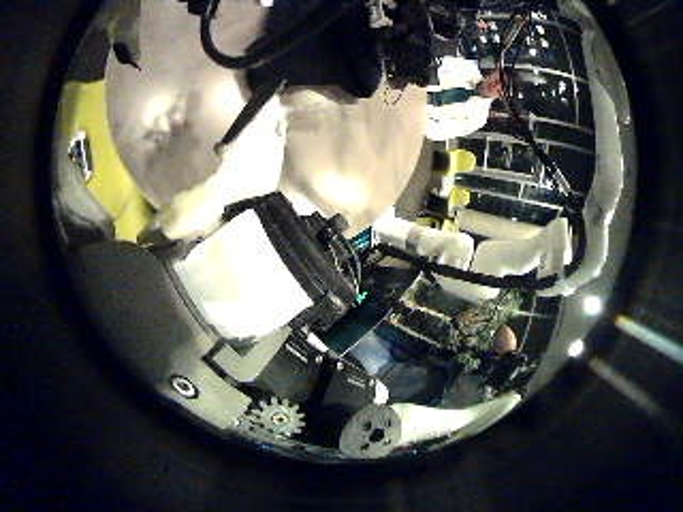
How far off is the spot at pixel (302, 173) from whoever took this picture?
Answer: Approximately 26.5 centimeters
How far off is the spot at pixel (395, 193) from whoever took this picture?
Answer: Approximately 50.0 centimeters
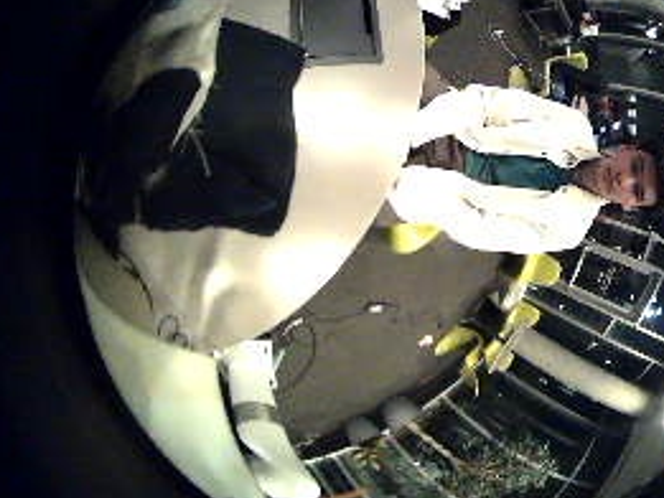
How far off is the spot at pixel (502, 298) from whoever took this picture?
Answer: Approximately 238.7 centimeters
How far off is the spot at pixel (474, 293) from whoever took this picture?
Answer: Approximately 193.1 centimeters
